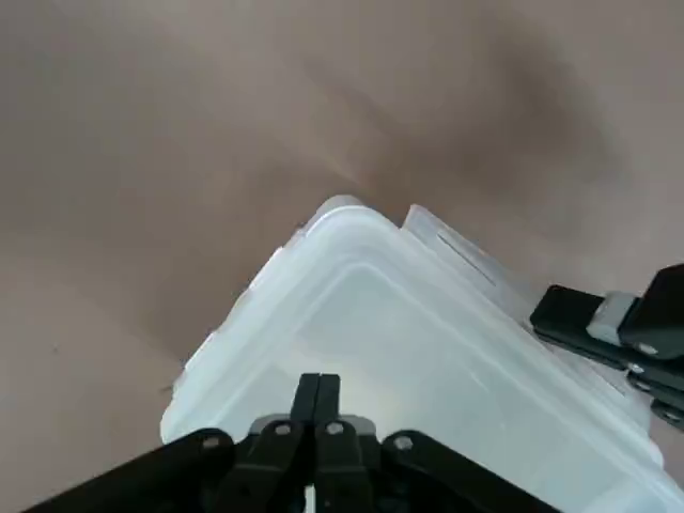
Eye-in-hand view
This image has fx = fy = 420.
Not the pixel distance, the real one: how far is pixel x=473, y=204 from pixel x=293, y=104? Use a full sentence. The vector from pixel x=473, y=204 to pixel x=293, y=104 has a length of 5.3 inches.
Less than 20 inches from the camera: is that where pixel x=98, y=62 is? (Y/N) Y.
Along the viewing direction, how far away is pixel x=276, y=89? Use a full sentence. Along the camera's viewing axis, pixel x=276, y=89 is 10.0 inches out.
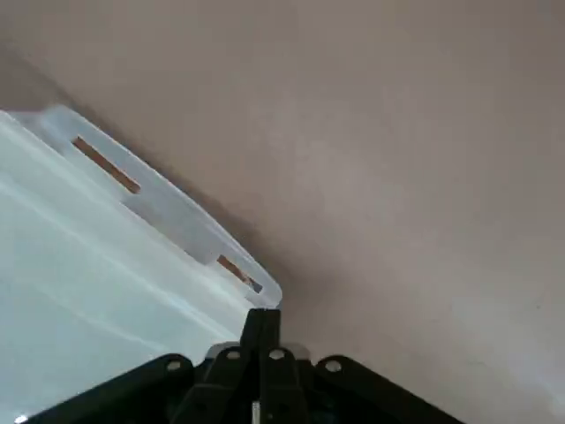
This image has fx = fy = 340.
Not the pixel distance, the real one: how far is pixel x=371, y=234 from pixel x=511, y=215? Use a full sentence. The vector from pixel x=371, y=234 to pixel x=511, y=215 has a length of 7.3 inches.
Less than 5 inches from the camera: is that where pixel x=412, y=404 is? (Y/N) Y.
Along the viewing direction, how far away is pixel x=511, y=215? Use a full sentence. Along the camera's viewing axis, pixel x=511, y=215 is 16.0 inches out.
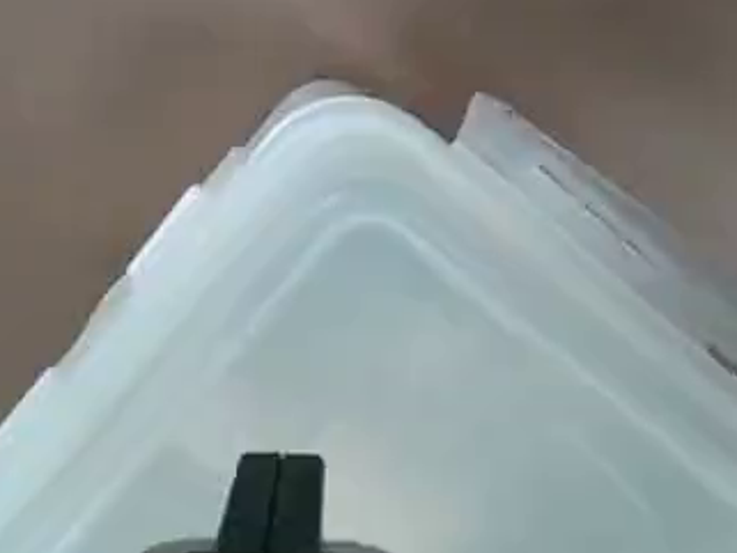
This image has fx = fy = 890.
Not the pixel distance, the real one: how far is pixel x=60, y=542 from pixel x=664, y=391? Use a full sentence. The vector from pixel x=60, y=542 to pixel x=664, y=391 has a length of 5.6 inches.
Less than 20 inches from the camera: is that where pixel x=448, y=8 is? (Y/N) Y.
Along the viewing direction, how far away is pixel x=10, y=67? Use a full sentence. Along the camera's viewing axis, pixel x=10, y=67 is 10.3 inches out.
